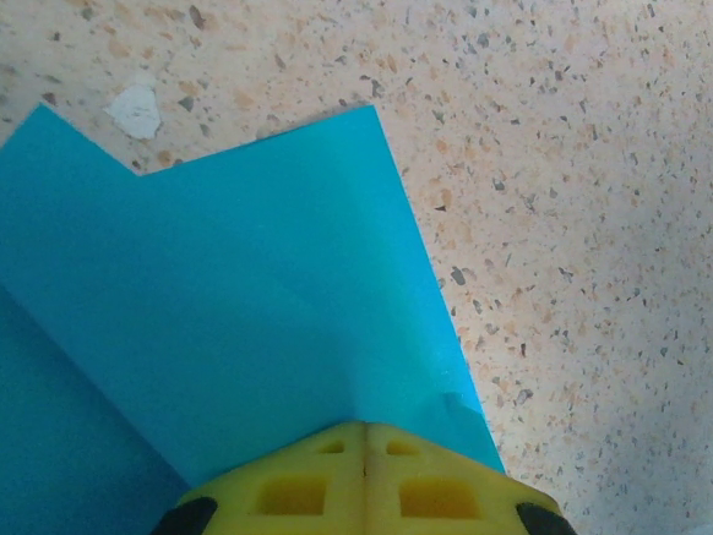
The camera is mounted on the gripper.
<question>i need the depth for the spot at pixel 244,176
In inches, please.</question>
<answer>3.2 inches</answer>
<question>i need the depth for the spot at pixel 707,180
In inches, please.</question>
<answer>7.0 inches</answer>
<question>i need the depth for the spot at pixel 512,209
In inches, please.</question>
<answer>4.7 inches</answer>
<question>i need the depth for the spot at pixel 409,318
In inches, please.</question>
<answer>4.0 inches</answer>
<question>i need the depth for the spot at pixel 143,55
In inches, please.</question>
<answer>3.0 inches</answer>
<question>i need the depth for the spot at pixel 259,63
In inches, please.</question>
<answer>3.4 inches</answer>
